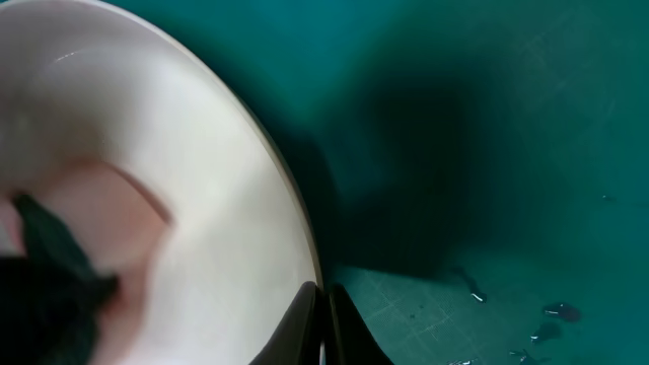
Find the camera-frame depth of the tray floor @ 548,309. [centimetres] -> The tray floor @ 548,309 sits about 9.5 cm away.
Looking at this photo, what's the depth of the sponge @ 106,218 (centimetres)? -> Approximately 12.8 cm.
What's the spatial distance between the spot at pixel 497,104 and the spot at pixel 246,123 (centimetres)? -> Approximately 7.5 cm.
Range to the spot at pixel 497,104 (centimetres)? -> It's roughly 8.8 cm from the lens.
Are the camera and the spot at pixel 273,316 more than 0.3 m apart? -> No
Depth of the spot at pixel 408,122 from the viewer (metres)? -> Approximately 0.096 m.
